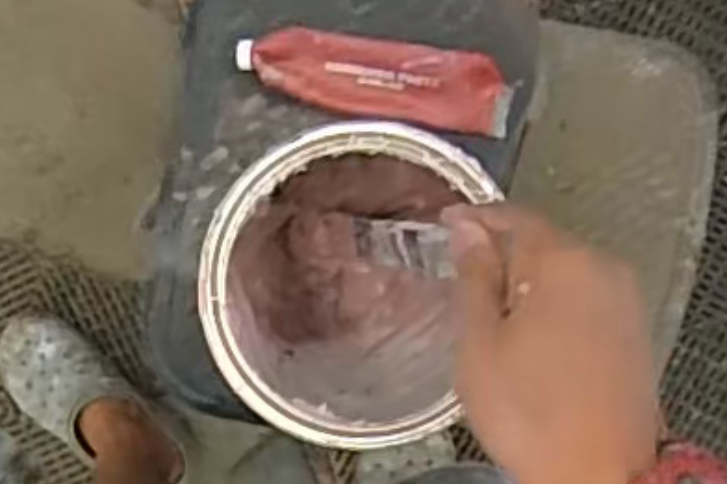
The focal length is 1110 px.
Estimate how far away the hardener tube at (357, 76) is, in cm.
73.3
